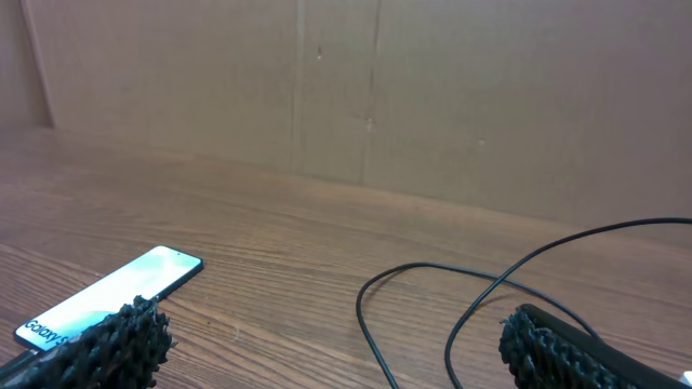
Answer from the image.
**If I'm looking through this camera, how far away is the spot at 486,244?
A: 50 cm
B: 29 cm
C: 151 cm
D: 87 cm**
A: 50 cm

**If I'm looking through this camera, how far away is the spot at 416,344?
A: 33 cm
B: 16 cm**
A: 33 cm

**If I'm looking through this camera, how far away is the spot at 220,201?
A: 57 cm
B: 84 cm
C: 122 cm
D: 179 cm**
A: 57 cm

